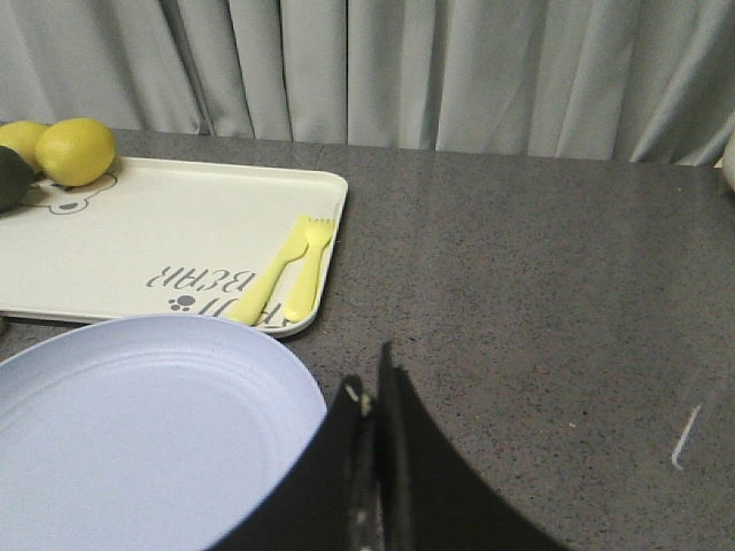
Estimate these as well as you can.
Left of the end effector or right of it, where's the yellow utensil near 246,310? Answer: left
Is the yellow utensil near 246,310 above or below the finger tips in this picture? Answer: above
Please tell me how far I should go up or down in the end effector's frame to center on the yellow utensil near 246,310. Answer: down: 11.5 cm
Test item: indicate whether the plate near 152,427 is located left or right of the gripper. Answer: left
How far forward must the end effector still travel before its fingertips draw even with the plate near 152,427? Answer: approximately 19.1 cm
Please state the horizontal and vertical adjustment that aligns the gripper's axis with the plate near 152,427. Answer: left: 13.4 cm, down: 14.6 cm
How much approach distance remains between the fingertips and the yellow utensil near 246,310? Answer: approximately 29.2 cm
